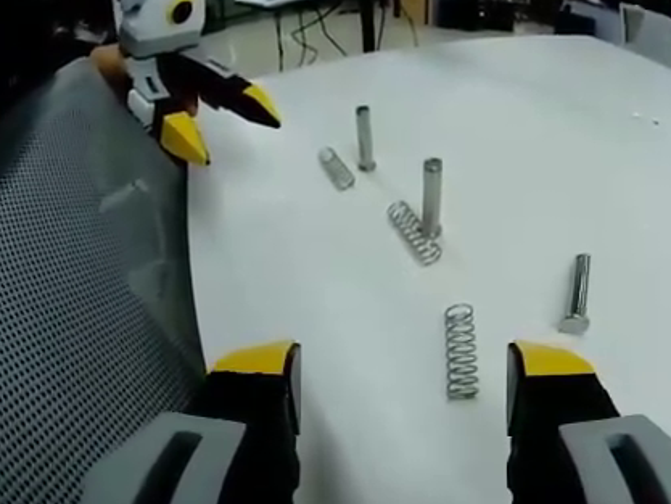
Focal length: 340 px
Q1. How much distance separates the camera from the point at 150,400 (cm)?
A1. About 15.7 centimeters.

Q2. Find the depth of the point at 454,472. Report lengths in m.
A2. About 0.126 meters.

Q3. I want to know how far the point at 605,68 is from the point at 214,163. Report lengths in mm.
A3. About 804 millimeters.

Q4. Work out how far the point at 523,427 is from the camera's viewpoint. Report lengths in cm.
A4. About 7.1 centimeters.

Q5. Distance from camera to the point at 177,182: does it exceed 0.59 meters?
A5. No.

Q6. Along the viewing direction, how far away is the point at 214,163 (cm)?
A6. About 35.4 centimeters.

